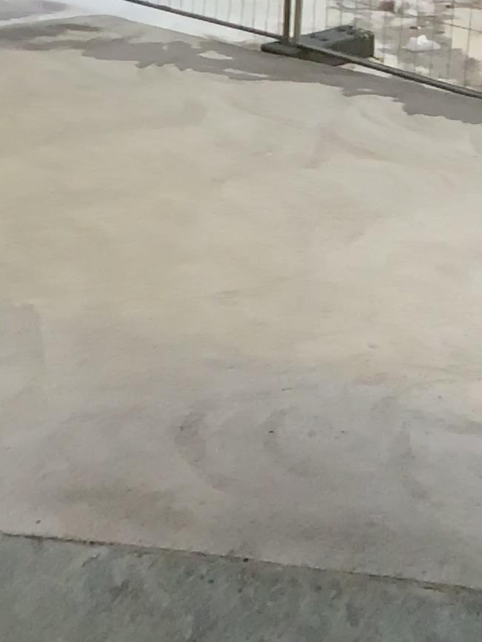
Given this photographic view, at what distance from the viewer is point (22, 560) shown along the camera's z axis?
2.21 m

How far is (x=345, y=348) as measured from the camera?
3083 millimetres

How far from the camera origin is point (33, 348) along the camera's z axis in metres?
3.06

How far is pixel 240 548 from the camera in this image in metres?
2.27

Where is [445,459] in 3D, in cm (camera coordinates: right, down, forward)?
(44, 29, 259)

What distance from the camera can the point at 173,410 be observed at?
109 inches

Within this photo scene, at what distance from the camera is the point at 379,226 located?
390 centimetres

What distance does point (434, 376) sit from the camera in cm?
295

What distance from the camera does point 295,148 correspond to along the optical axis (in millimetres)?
4704

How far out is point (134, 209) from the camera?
4045 mm
